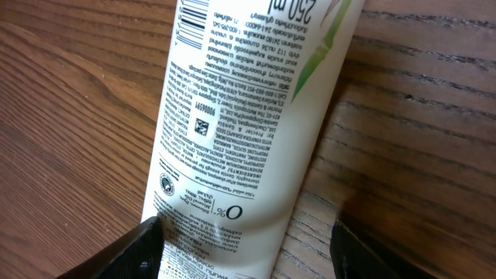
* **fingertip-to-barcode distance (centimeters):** 7.4
